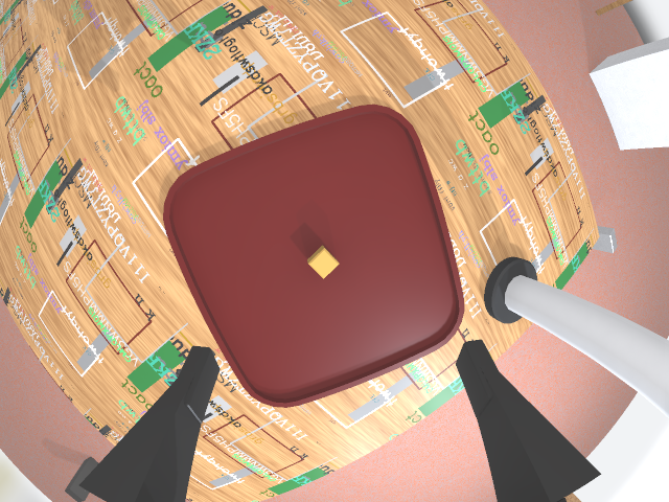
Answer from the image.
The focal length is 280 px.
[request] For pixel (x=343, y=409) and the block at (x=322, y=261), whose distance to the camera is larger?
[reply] pixel (x=343, y=409)
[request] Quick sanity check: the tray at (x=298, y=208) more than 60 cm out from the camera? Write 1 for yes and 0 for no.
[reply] 0
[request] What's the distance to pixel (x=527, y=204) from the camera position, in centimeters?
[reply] I'd estimate 31.3 cm.
